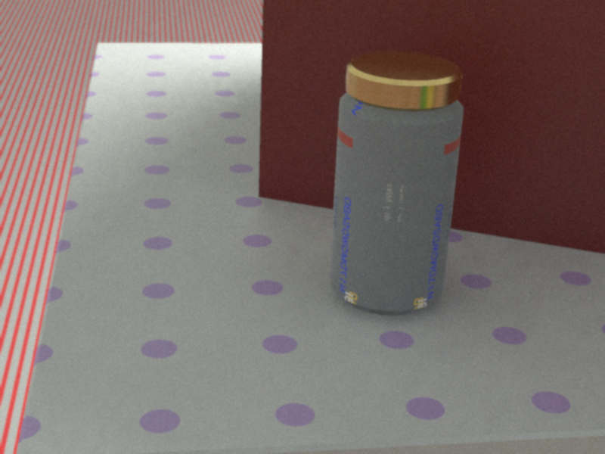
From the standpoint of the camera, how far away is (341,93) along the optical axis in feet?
1.996

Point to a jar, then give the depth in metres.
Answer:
(395,181), 0.481 metres

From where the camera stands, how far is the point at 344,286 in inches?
20.39

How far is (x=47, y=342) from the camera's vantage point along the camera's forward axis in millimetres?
482

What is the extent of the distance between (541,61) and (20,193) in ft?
5.919

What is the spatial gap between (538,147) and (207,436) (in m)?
0.277

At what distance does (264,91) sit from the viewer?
62.4 cm

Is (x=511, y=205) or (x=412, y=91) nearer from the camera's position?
(x=412, y=91)

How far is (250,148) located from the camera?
73.6cm

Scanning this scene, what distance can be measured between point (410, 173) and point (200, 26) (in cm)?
327.4

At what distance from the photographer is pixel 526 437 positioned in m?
0.430

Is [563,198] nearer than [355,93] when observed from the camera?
No

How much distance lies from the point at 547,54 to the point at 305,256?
0.178 meters

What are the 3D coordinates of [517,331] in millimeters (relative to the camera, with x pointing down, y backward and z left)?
(53, -510, -110)

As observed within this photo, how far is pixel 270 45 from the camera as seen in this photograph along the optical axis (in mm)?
610

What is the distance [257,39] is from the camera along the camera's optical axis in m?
3.511

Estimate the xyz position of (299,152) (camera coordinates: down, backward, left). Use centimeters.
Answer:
(-4.7, -63.3, 0.2)

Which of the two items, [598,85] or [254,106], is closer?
[598,85]
